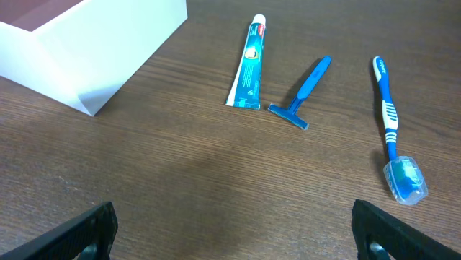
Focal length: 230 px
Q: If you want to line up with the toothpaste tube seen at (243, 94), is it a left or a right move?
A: Looks like right.
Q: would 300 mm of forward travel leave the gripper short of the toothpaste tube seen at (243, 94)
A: no
